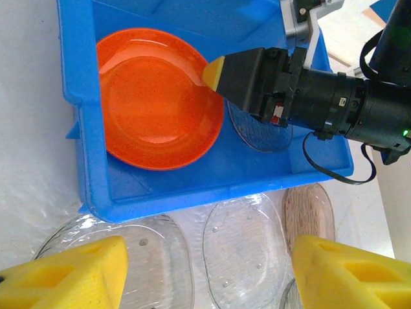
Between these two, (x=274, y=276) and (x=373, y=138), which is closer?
(x=373, y=138)

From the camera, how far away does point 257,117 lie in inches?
10.28

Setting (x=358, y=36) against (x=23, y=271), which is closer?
(x=23, y=271)

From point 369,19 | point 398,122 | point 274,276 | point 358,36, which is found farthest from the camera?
point 358,36

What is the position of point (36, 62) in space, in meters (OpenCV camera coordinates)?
(-0.154, -0.084, 0.229)

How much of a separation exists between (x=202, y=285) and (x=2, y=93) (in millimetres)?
270

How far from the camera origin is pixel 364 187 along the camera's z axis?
61.0cm

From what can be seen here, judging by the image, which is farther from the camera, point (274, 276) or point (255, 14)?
point (274, 276)

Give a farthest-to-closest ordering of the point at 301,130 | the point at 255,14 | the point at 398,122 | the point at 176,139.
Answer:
the point at 301,130, the point at 255,14, the point at 176,139, the point at 398,122

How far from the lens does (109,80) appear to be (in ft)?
0.816

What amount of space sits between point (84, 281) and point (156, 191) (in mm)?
208

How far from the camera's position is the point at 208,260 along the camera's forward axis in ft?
0.979

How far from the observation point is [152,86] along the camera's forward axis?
0.903 feet

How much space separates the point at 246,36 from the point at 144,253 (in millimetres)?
329

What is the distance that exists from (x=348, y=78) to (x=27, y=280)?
0.829ft

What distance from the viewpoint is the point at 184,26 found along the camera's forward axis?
335mm

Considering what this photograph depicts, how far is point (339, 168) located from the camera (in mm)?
365

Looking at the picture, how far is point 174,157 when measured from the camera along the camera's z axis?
0.884 feet

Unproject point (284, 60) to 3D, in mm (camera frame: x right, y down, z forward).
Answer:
(71, -84, 226)

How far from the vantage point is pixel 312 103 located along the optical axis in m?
0.225

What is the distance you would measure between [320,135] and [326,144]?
159 mm

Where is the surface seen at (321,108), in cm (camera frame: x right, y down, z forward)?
(10.2, -4.0, 22.4)

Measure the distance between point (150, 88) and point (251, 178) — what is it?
0.188 m
